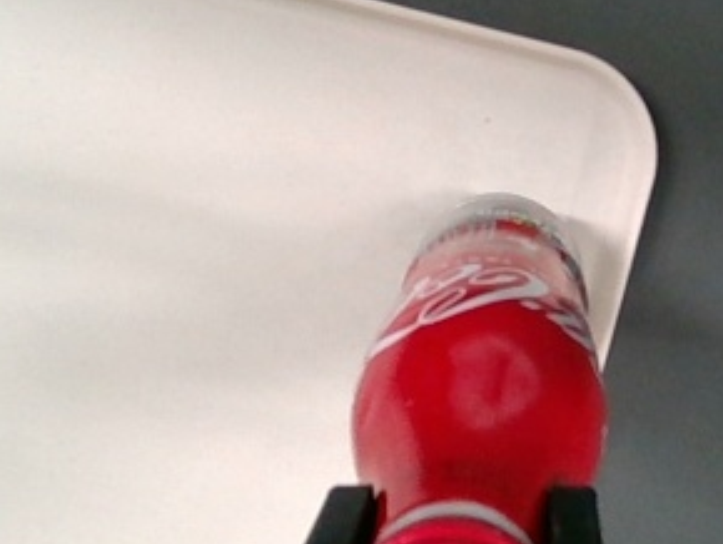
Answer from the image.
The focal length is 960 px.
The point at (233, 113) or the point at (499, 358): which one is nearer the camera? point at (499, 358)
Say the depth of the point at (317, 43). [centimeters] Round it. 33
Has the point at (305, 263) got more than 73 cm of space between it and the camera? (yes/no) No
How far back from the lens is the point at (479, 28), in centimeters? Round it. 31
